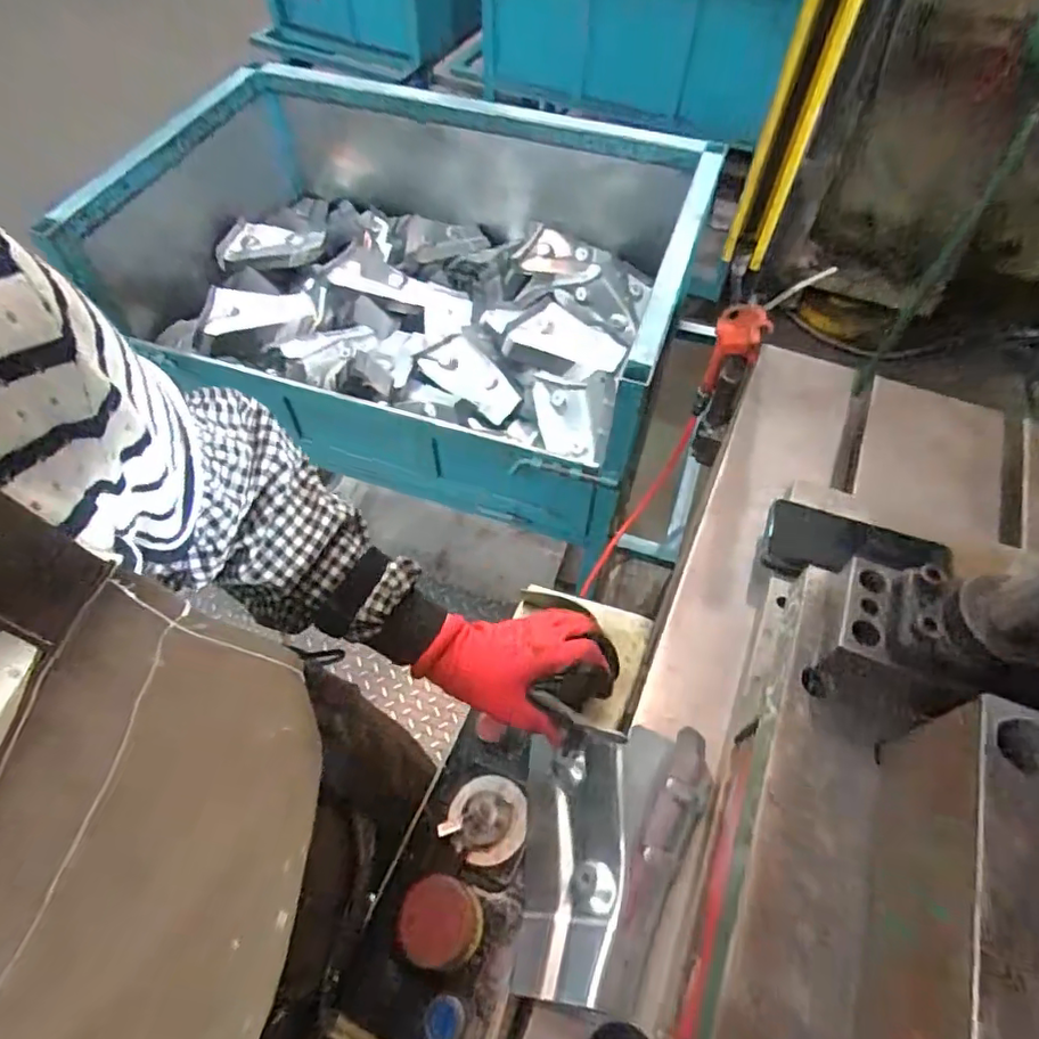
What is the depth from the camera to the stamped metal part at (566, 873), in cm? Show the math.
Edge pixels: (588, 735), (566, 1007)
True size parallel to the image plane ≈ 20.5 cm
Apparent size = √((588 - 566)² + (1007 - 735)²) = 273 px
Focal length ≈ 630 px
Depth = focal length × true size / apparent size = 630 × 20.5 / 273 = 47.3 cm
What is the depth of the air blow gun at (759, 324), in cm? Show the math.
Edge pixels: (835, 265), (694, 417)
True size parallel to the image plane ≈ 28.0 cm
Apparent size = √((835 - 694)² + (417 - 265)²) = 207 px
Depth = focal length × true size / apparent size = 630 × 28.0 / 207 = 85.2 cm
